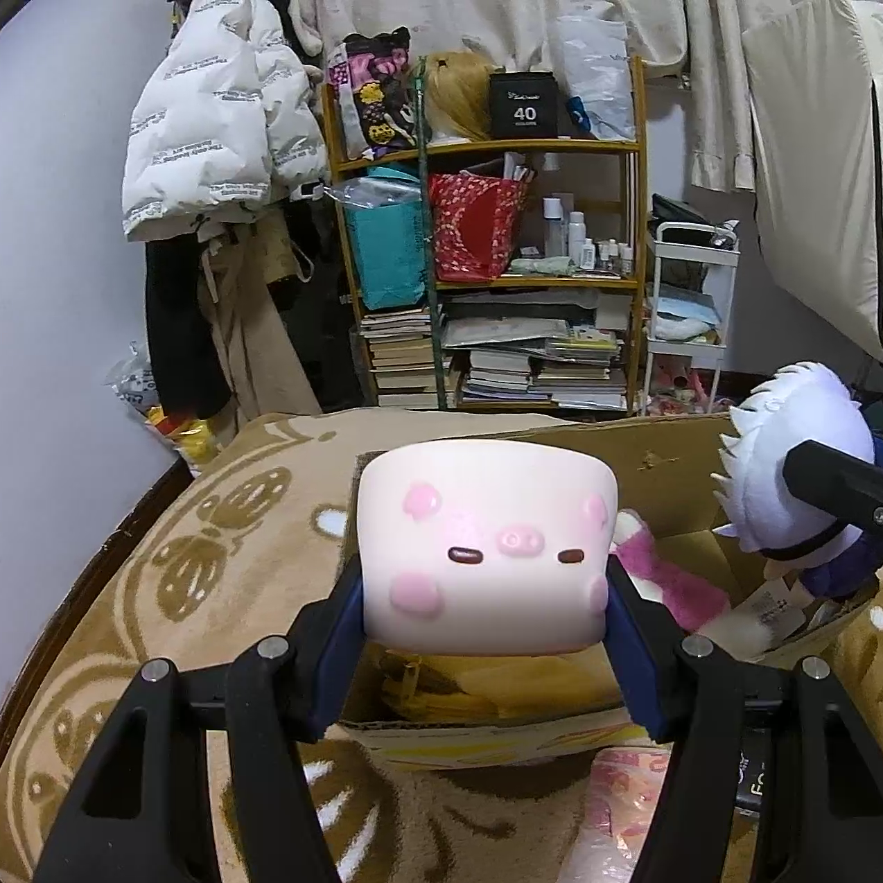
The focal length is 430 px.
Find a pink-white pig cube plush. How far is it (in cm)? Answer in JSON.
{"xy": [487, 548], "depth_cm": 9.1}
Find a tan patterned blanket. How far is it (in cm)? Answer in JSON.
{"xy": [213, 555], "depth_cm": 32.6}
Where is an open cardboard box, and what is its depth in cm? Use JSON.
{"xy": [671, 465], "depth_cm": 24.9}
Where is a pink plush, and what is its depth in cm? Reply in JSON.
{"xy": [664, 583], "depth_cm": 21.9}
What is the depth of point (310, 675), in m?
0.068
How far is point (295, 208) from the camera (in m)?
0.889
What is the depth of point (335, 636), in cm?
7.9
